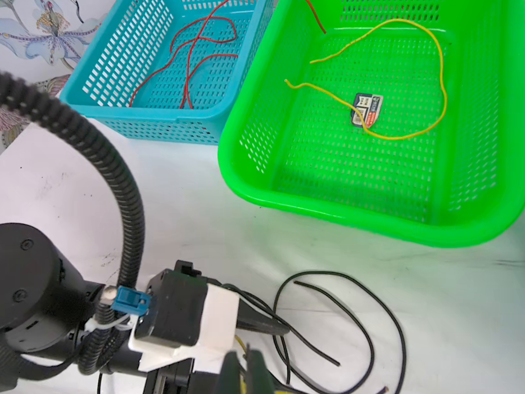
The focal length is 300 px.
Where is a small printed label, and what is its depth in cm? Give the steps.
Position in the image: (366, 109)
Opposite edges: (365, 127), (369, 94)
Apparent size = sqrt((369 - 365)**2 + (127 - 94)**2) = 33 px
Physical size ~ 4.6 cm
Distance = focal length * physical size / apparent size = 300 * 4.6 / 33 = 41.8 cm
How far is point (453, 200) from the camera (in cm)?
31.2
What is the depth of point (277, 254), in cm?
35.8
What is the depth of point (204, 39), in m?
0.560
